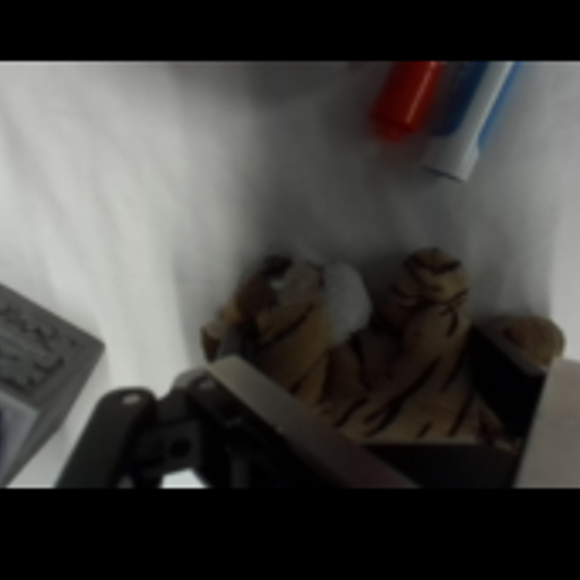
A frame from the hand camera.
**Along the viewing direction, how far away is the surface at 490,181?**
16.2 centimeters.

**Taking depth into account, what's the distance between the surface at 130,96 and the tiger at 371,361?**
13.4 centimeters.

**Need to know the nearer one: the surface at 571,388 or the surface at 259,344.**
The surface at 571,388.

**What depth does the camera see the surface at 130,96 at?**
15.4 centimeters.

**What distance separates the tiger at 371,361 from the camera?**
14.5 centimeters.

